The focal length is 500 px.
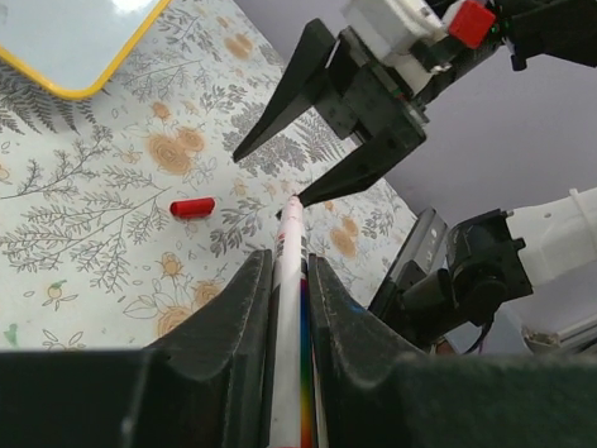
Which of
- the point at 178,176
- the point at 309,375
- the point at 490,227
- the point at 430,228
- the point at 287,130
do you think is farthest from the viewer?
the point at 430,228

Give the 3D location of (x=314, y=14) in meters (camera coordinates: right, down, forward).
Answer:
(0.025, -0.328, 0.765)

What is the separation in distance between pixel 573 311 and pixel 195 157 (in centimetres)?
64.4

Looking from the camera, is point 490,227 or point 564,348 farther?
point 564,348

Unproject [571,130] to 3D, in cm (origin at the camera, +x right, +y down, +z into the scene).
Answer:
(38.4, -13.1, 69.1)

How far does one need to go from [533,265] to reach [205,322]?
1.418 feet

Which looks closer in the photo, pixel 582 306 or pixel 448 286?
pixel 448 286

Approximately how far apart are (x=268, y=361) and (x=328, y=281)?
0.025 metres

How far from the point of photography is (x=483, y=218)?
1.633 ft

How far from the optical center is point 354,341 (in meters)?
0.083

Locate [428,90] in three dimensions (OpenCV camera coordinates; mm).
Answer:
(89, -92, 339)

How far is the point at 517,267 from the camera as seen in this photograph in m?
0.458

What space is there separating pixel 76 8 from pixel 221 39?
1.008 feet

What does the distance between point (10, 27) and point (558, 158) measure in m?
0.688

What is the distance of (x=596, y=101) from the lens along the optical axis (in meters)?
0.665

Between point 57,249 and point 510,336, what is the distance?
652 millimetres

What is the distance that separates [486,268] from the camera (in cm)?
46.5

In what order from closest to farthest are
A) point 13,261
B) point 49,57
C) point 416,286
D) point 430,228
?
point 13,261 → point 49,57 → point 416,286 → point 430,228

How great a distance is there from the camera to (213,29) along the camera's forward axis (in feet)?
2.107

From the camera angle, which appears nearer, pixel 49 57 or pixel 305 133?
pixel 49 57

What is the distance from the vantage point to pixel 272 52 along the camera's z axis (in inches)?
29.20

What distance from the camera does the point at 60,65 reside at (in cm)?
34.6

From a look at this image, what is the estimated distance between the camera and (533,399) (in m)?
0.033
